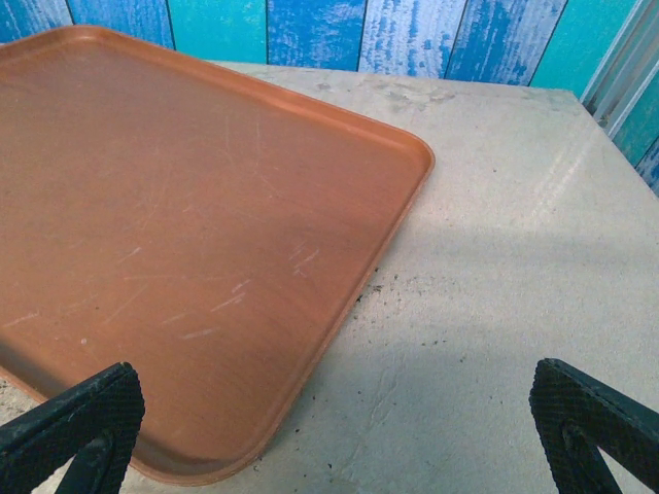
How far forward along the gripper's pointing direction does the tray near (200, 215) sit relative to the gripper's fingertips?
152 millimeters

Is the tray near (200, 215) left or right of the robot hand?
Left

